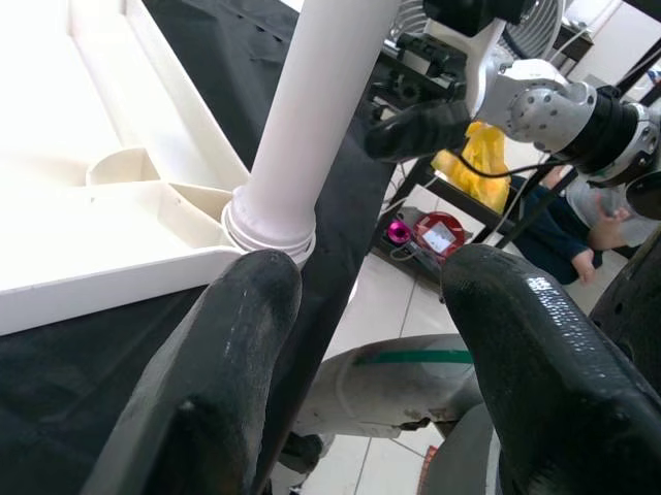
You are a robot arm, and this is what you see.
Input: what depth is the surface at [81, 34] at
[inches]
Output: 13.4
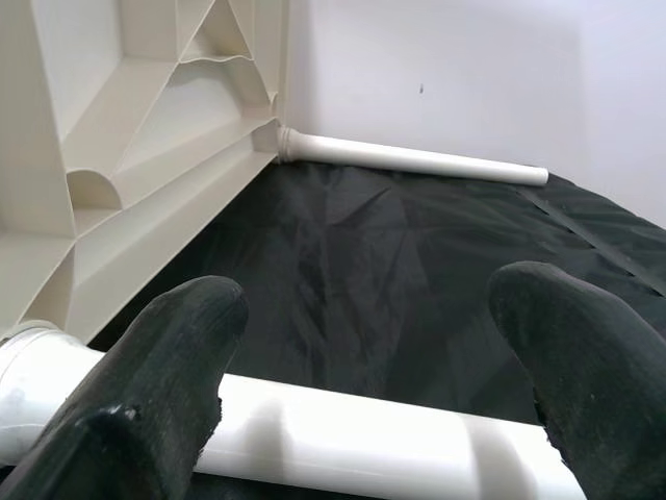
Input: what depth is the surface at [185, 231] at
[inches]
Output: 12.5
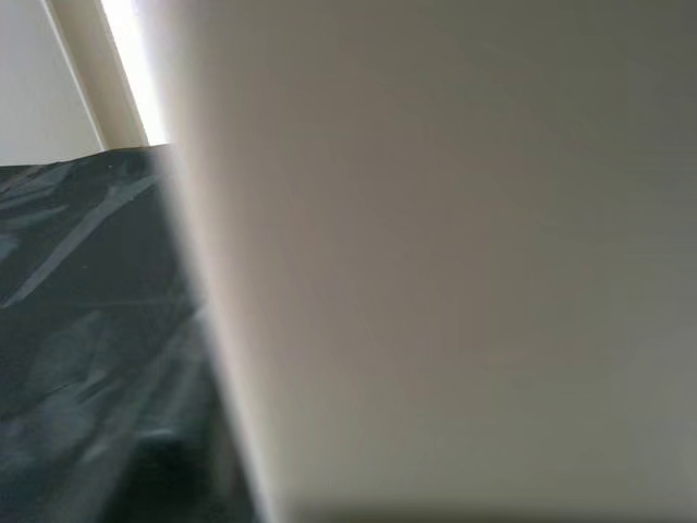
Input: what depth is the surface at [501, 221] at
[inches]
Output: 3.5
